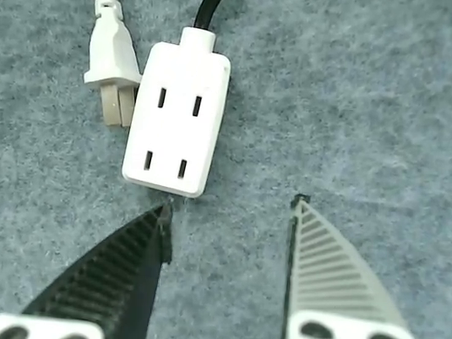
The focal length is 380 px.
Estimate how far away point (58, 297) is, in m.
0.087
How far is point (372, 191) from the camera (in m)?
0.141
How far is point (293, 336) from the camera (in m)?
0.073
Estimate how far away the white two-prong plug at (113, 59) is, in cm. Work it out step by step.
Physical size ≈ 4.4 cm
Edges: (107, 124), (120, 3)
Size in the image = √((120 - 107)² + (124 - 3)²) = 122 px
Depth = focal length × physical size / size in the image = 380 × 4.4 / 122 = 13.7 cm
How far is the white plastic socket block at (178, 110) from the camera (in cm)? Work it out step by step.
Physical size ≈ 5.4 cm
Edges: (161, 189), (196, 29)
Size in the image = √((196 - 161)² + (189 - 29)²) = 164 px
Depth = focal length × physical size / size in the image = 380 × 5.4 / 164 = 12.5 cm
